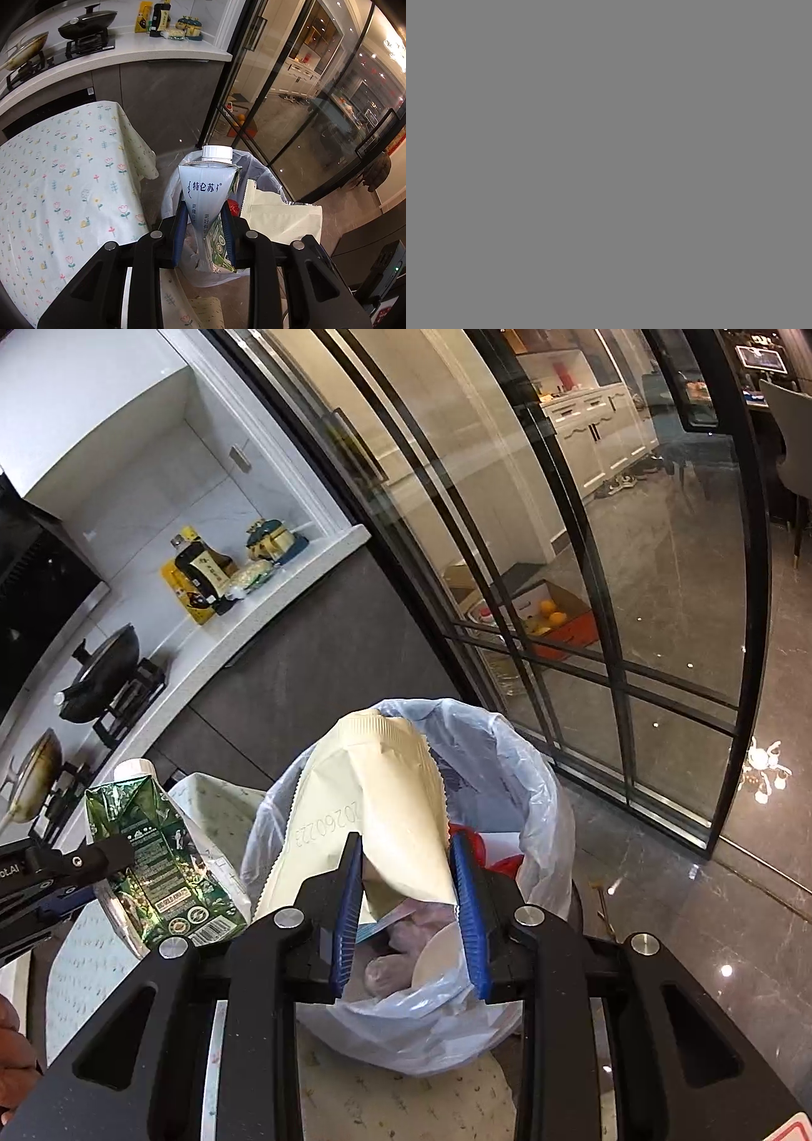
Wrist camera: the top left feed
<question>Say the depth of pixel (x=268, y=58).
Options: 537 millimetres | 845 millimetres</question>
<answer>537 millimetres</answer>
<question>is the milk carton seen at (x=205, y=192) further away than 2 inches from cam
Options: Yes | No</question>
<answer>Yes</answer>
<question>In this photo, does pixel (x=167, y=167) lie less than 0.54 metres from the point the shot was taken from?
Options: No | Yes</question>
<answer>No</answer>
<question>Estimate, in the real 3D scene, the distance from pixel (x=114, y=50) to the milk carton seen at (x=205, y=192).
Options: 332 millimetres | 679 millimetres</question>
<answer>679 millimetres</answer>
